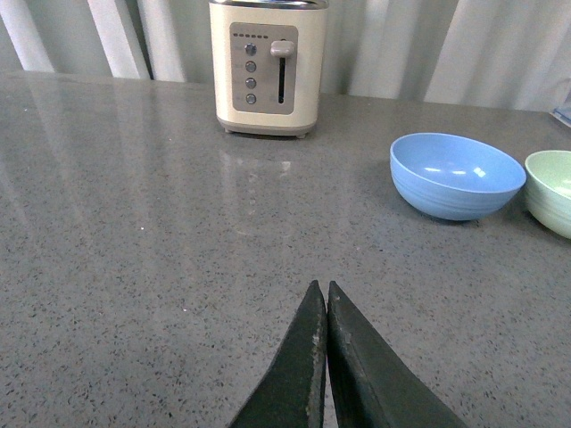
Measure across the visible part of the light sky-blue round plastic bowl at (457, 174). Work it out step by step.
True size: about 11.9 cm
Edges: (390, 161), (516, 195)
Apparent size = sqrt((516 - 390)^2 + (195 - 161)^2) = 131 px
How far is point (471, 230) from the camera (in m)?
0.364
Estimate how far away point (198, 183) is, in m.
0.420
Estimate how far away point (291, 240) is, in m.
0.339
